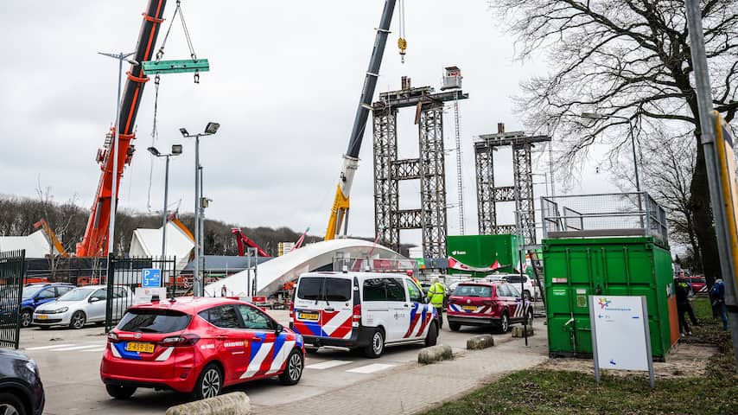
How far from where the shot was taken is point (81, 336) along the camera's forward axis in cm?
1838

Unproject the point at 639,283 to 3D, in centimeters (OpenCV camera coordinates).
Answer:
(585, 164, 1201)

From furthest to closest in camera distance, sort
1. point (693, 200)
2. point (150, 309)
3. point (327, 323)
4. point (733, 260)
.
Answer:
point (693, 200) → point (327, 323) → point (150, 309) → point (733, 260)

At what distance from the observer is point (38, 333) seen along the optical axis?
64.5ft

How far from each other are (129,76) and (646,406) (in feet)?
95.4

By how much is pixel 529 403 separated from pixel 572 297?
5195 millimetres

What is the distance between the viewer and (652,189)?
145 ft

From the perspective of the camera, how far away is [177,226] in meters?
58.7

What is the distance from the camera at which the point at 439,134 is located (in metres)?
68.4

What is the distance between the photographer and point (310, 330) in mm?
12961

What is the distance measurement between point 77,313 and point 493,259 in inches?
885

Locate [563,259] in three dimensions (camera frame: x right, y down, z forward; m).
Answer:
(4.47, 1.20, 12.78)

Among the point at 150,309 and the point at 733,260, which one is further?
the point at 150,309

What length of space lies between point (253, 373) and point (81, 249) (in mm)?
31697

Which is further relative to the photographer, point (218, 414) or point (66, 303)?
point (66, 303)

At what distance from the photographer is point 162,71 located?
29.0 metres

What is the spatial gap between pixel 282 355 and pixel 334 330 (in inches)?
124

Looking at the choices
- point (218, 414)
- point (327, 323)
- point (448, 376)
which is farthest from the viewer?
point (327, 323)

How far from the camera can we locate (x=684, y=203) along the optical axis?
129 ft

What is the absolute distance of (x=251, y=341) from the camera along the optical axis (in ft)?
29.5

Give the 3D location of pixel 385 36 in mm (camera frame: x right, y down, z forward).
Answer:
(1203, -12185, 39594)

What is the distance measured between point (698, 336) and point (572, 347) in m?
5.98

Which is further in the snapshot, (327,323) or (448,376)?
(327,323)
